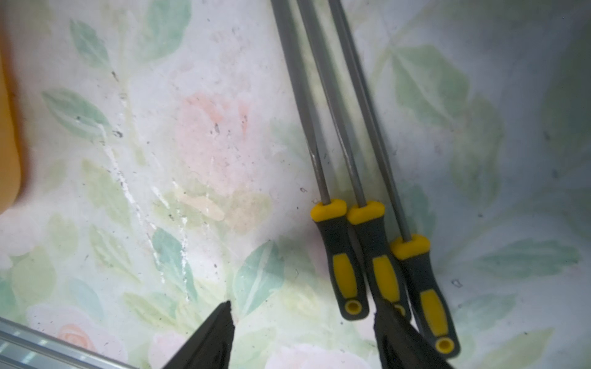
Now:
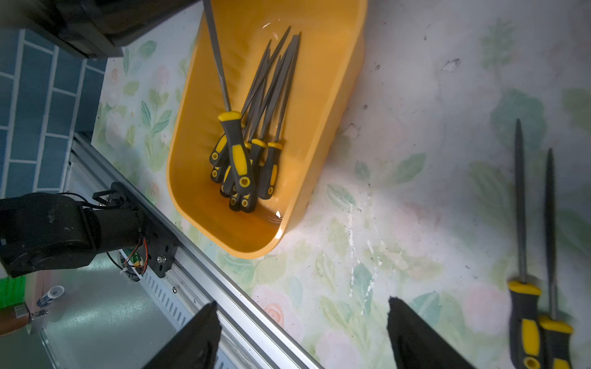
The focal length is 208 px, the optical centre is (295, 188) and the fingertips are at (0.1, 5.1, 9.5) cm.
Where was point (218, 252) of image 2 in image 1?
out of view
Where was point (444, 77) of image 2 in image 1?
out of view
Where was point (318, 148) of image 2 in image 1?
out of view
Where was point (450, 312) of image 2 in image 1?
[295, 263]
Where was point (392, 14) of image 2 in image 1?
out of view
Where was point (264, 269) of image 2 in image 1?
[24, 281]
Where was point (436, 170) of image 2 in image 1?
[215, 13]
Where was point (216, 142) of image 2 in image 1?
out of view
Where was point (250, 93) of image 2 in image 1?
out of view
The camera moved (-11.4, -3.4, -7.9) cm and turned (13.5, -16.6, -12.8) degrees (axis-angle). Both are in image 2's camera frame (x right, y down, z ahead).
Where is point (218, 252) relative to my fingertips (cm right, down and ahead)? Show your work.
Same point in image 1: out of view, so can't triangulate
Depth ≈ 29.0 cm
Right of the camera ≈ -10.9 cm
Down from the camera ≈ 8.3 cm
From the fingertips = (right, down, depth) - fingertips = (-10.9, 8.3, 29.0) - (0.1, 5.1, 9.5) = (-11.0, 3.2, 19.5) cm
Between the fingers? no
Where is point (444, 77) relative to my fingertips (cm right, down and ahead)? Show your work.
Same point in image 1: out of view, so can't triangulate
Depth ≈ 17.8 cm
Right of the camera ≈ 12.7 cm
Down from the camera ≈ -8.9 cm
From the fingertips = (right, down, depth) - fingertips = (12.7, -8.9, 17.8) - (0.1, 5.1, 9.5) = (12.6, -14.0, 8.3) cm
Between the fingers? no
